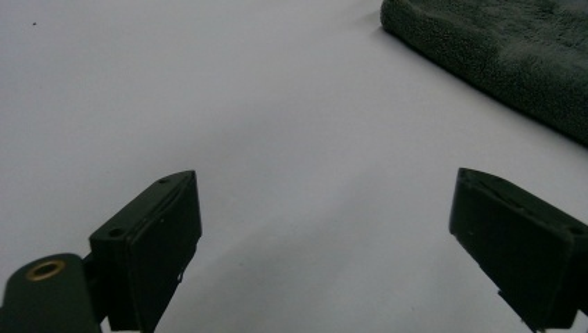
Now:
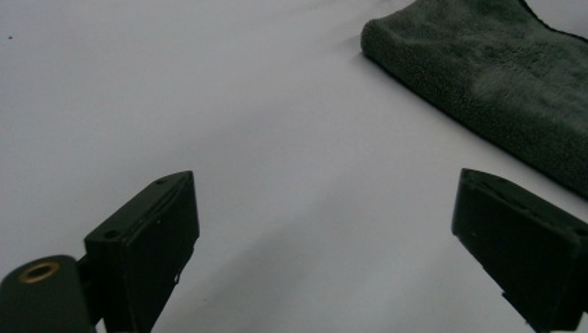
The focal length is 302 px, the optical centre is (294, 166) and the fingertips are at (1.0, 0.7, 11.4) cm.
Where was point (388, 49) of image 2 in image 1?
[409, 22]
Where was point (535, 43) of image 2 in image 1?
[565, 14]
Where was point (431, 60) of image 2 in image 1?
[453, 31]
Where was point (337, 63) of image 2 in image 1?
[356, 40]
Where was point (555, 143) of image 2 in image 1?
[581, 116]
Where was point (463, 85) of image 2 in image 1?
[486, 56]
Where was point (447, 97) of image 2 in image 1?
[468, 71]
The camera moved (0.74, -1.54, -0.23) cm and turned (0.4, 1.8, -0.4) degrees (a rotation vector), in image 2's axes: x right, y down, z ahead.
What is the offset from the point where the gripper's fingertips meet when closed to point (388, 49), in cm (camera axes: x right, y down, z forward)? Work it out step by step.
Same point in image 1: (409, 22)
Lens distortion: small
With the camera's turn undone = (409, 22) rotated by (-0.4, -1.8, 0.4) degrees = (399, 27)
Disparity in y = 27 - 49 = -22 px
Pixels from centre = 27 - 166 = -139 px
Depth = (focal length * move down - pixels from centre * move ahead) / disparity = (302 * (-1.54) - (-139) * (-0.23)) / (-22) = (-465.08 - 31.97) / (-22) = -497.05 / (-22) = 22.6 cm
Right of the camera = (x - centre x) * depth / focal length = (388 - 294) * 22.6 / 302 = 7.0 cm
Down from the camera = (y - centre y) * depth / focal length = (49 - 166) * 22.6 / 302 = -8.8 cm
Offset = (right, down, depth) - fingertips = (7.0, -8.8, 22.6) - (1.0, 0.7, 11.4) = (6.0, -9.5, 11.2) cm
Between the fingers? no
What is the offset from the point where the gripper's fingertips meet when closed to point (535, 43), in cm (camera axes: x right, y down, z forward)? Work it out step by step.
Same point in image 1: (565, 14)
Lens distortion: small
With the camera's turn undone = (565, 14) rotated by (-0.4, -1.8, 0.4) degrees = (548, 22)
Disparity in y = 22 - 43 = -21 px
Pixels from centre = 22 - 166 = -144 px
Depth = (focal length * move down - pixels from centre * move ahead) / disparity = (302 * (-1.54) - (-144) * (-0.23)) / (-21) = (-465.08 - 33.12) / (-21) = -498.2 / (-21) = 23.7 cm
Right of the camera: about 19.2 cm
Down from the camera: about -9.8 cm
Offset = (right, down, depth) - fingertips = (19.2, -9.8, 23.7) - (1.0, 0.7, 11.4) = (18.2, -10.5, 12.3) cm
Between the fingers? no
